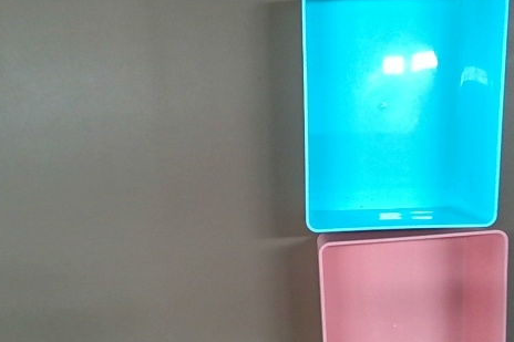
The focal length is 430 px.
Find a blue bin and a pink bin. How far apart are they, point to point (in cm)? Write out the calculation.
Blue bin: pixel (405, 33), depth ≈ 59.4 cm
Pink bin: pixel (415, 303), depth ≈ 65.1 cm
Difference in the image plane ≈ 39.0 cm
Depth difference = 65.1 − 59.4 = 5.7 cm
Distance = √(difference in the image plane² + depth difference²) = √(39.0² + 5.7²) = 39.4 cm
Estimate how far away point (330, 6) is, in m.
0.590
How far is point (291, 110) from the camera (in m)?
0.611
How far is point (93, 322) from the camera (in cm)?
66.2
